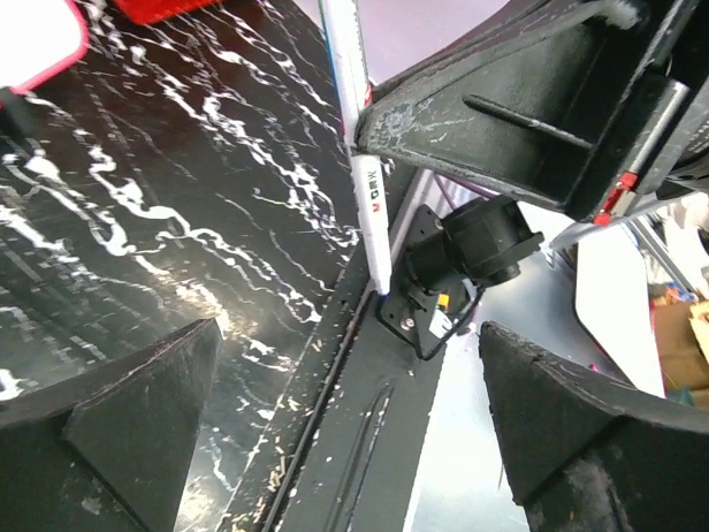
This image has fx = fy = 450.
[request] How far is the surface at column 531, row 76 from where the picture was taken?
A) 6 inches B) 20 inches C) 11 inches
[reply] A
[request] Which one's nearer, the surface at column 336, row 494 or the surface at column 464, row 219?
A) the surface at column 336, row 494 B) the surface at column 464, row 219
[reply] A
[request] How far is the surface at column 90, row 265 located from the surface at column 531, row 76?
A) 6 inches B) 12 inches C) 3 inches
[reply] B
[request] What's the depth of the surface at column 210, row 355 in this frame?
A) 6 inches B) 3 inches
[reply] A
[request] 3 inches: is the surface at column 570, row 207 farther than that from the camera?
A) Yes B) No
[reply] A
